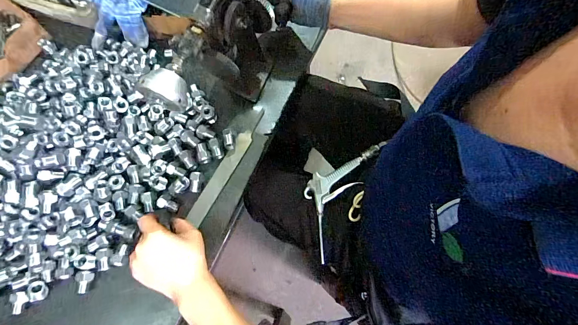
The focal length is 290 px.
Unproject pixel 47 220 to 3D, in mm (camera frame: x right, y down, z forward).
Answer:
(-333, 80, 405)

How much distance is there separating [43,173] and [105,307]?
0.21 m

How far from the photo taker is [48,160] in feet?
1.32

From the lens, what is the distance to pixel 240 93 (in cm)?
49.2

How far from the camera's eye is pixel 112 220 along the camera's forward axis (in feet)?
1.40

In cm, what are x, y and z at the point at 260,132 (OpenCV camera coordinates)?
(-4.6, -4.9, 47.9)

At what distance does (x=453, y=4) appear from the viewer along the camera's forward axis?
40.4cm

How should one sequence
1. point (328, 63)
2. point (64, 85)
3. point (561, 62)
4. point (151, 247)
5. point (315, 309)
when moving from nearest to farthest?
point (561, 62) → point (151, 247) → point (64, 85) → point (315, 309) → point (328, 63)

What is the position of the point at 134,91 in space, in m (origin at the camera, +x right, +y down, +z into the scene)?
(-0.252, -0.116, 0.478)

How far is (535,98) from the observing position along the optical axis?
0.18 meters

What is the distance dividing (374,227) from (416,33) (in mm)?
320

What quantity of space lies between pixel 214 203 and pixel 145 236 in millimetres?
116

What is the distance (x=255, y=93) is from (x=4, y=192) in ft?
1.22

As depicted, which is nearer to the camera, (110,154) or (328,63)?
(110,154)

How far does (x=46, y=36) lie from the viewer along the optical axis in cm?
52.4

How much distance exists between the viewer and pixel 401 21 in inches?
17.22

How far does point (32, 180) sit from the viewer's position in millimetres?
403

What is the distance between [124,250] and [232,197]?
167 millimetres

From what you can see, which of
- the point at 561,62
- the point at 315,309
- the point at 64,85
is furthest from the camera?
the point at 315,309

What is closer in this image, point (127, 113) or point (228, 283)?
point (127, 113)

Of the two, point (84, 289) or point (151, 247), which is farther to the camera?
point (84, 289)

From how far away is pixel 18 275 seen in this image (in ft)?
1.34

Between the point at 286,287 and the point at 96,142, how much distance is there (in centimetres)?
74.5
